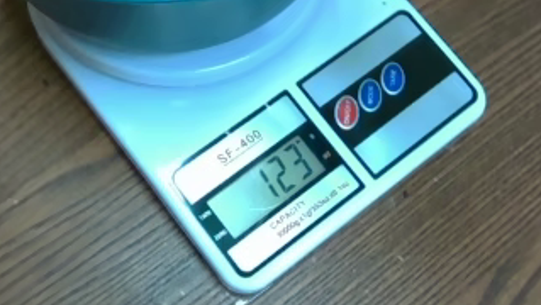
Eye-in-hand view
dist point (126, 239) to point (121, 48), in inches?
3.3 in
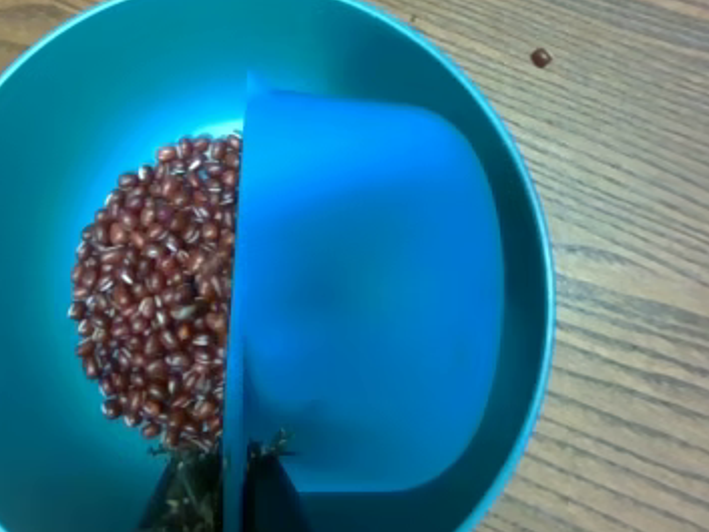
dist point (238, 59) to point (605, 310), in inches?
6.5 in
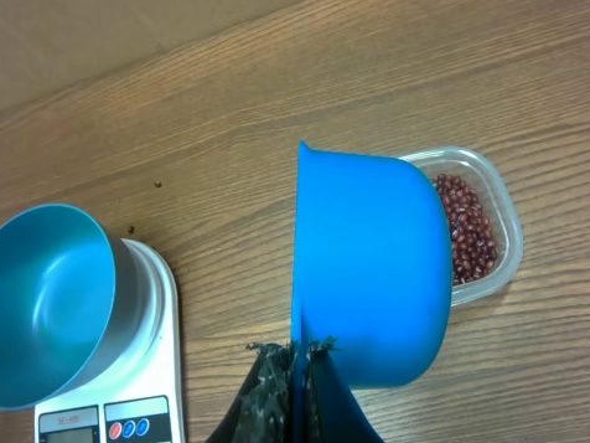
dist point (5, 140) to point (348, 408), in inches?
26.1 in
